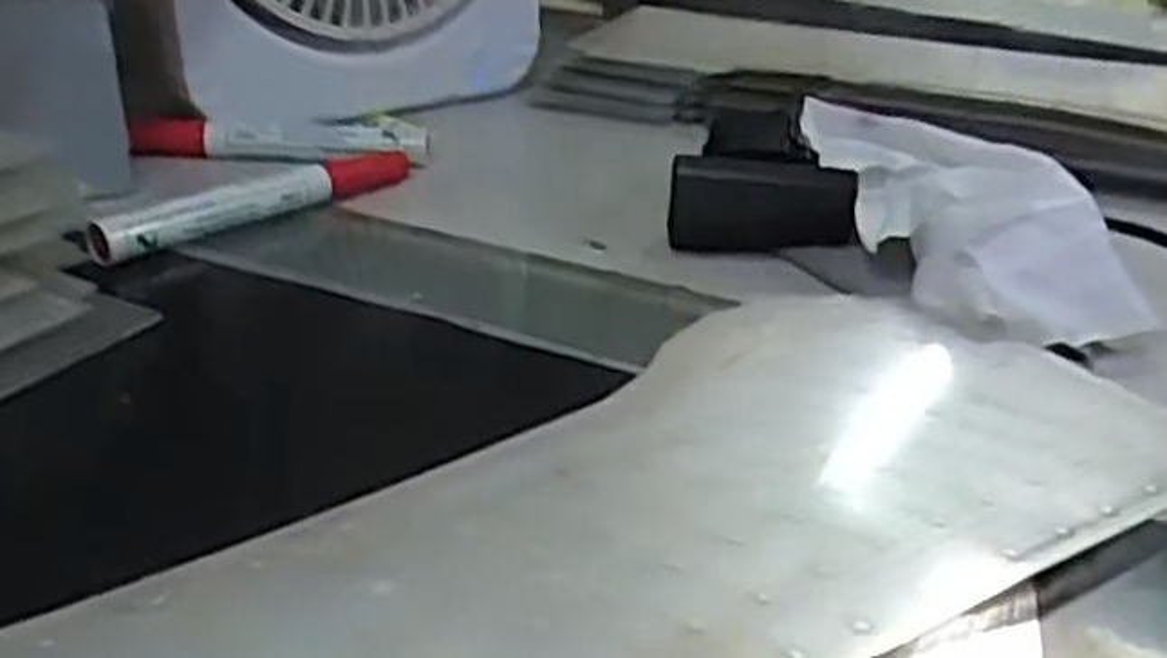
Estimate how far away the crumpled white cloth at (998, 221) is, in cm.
45.3
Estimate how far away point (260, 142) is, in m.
0.53
